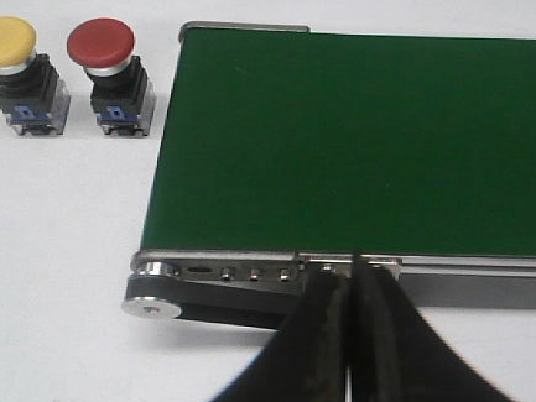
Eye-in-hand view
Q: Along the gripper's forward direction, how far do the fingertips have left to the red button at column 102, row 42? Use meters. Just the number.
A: 0.269
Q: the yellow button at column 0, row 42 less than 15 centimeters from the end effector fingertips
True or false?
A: False.
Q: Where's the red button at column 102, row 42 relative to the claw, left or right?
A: left
